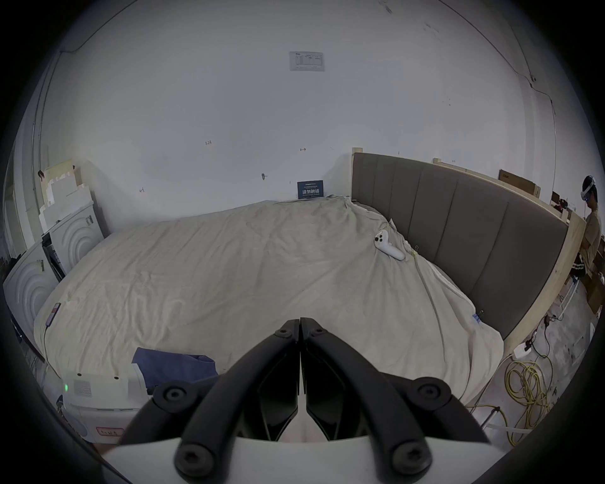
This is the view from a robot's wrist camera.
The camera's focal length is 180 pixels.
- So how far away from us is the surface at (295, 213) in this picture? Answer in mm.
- The depth is 912 mm.
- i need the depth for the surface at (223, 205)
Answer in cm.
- Its depth is about 115.1 cm.
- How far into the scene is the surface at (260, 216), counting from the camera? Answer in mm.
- About 923 mm.
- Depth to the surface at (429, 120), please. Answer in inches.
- About 39.4 in from the camera.
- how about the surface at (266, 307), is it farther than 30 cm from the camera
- Yes.
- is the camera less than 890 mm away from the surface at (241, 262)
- Yes.
